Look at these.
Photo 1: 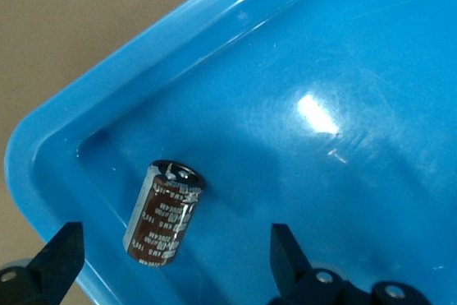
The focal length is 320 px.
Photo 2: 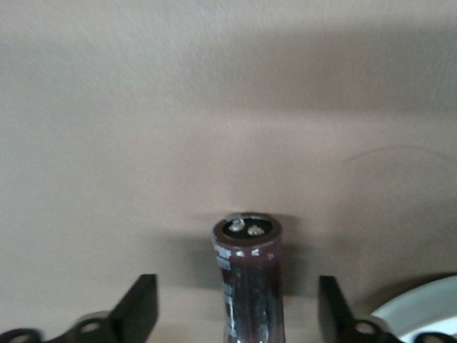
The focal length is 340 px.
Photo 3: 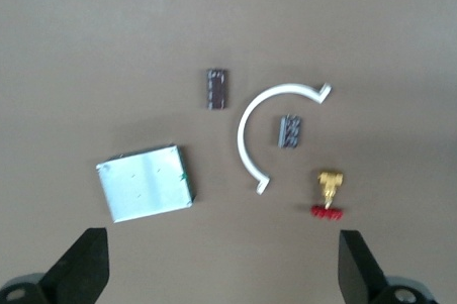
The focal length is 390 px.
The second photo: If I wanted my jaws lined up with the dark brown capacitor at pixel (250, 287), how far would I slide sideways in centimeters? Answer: 0.7cm to the right
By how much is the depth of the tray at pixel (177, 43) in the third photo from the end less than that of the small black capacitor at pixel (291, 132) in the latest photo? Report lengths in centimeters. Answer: 47.5cm
